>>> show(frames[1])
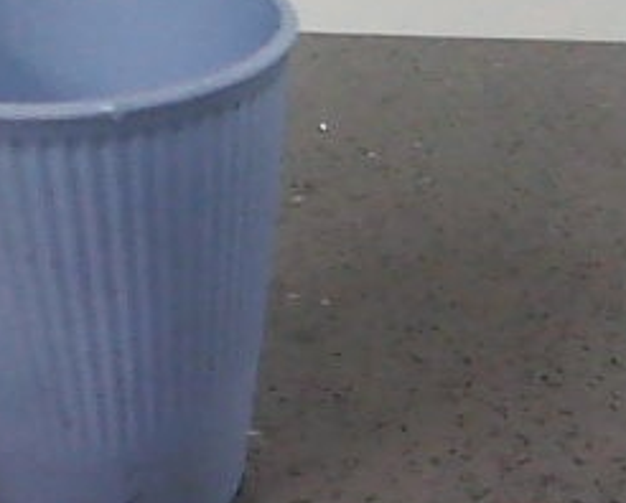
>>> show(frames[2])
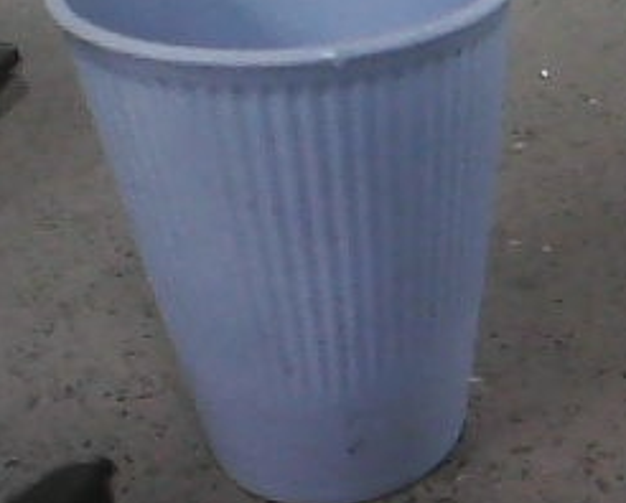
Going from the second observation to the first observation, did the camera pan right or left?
right
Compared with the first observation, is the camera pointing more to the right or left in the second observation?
left
